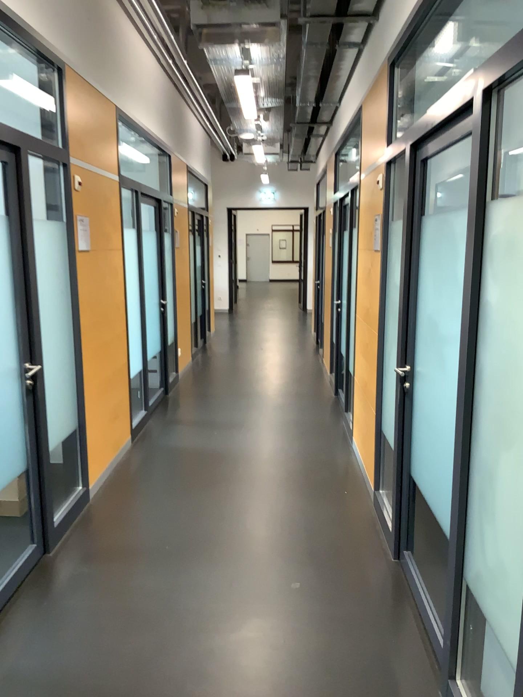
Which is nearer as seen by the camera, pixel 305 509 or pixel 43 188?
pixel 43 188

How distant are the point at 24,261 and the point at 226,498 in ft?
6.16

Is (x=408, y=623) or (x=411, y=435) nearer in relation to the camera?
(x=408, y=623)

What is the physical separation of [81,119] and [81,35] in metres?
0.51

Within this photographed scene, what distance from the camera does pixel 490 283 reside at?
5.63 feet

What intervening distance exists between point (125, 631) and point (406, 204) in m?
2.47

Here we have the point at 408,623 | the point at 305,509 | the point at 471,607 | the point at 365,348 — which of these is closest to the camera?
the point at 471,607

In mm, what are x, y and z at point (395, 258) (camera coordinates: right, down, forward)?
(747, -457, 3227)

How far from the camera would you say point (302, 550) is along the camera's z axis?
305 centimetres

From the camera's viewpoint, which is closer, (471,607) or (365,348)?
(471,607)

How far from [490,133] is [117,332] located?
122 inches

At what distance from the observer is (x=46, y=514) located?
9.98 ft

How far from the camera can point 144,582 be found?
109 inches

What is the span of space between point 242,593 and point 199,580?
0.78ft

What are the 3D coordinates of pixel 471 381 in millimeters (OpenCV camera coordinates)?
(672, 129, 1853)

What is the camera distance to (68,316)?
133 inches

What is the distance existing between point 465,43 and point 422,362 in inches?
85.9

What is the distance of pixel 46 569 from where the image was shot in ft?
9.39

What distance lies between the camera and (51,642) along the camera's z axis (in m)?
2.36

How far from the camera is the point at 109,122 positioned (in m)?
4.10

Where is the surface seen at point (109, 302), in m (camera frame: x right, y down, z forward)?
(-1.07, -0.27, 4.11)

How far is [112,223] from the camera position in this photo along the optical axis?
13.5 feet

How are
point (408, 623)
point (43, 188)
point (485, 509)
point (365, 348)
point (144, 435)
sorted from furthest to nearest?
1. point (144, 435)
2. point (365, 348)
3. point (43, 188)
4. point (408, 623)
5. point (485, 509)
